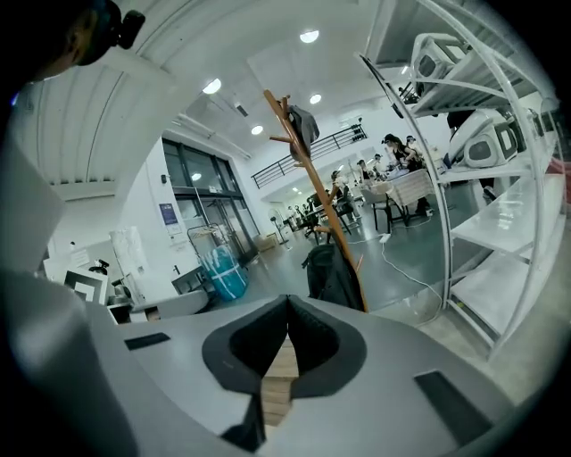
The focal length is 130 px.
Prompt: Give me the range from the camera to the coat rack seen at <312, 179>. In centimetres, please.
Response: 50

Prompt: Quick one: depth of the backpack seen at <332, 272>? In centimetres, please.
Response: 46

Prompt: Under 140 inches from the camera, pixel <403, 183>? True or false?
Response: true

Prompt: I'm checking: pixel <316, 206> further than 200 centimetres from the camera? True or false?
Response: true

